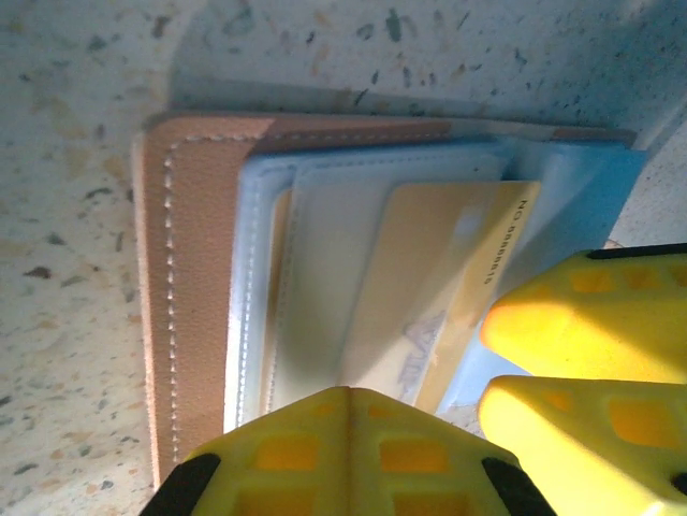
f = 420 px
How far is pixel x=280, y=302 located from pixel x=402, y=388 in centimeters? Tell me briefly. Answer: roughly 6.3 centimeters
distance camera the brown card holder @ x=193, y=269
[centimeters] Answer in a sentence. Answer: It's 6.5 centimeters away.
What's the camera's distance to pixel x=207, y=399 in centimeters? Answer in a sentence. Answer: The depth is 8.1 centimeters.
